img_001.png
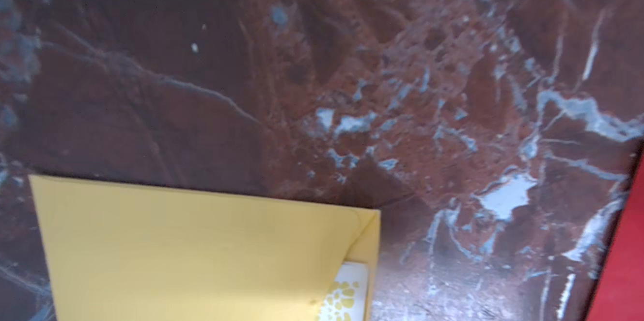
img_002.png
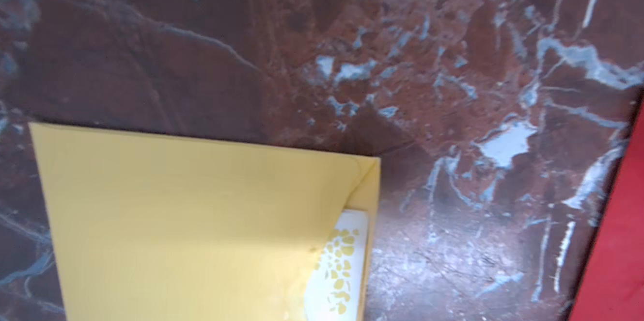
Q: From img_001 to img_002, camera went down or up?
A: Down.
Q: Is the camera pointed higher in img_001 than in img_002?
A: Yes.
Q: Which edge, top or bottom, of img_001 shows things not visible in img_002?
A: Top.
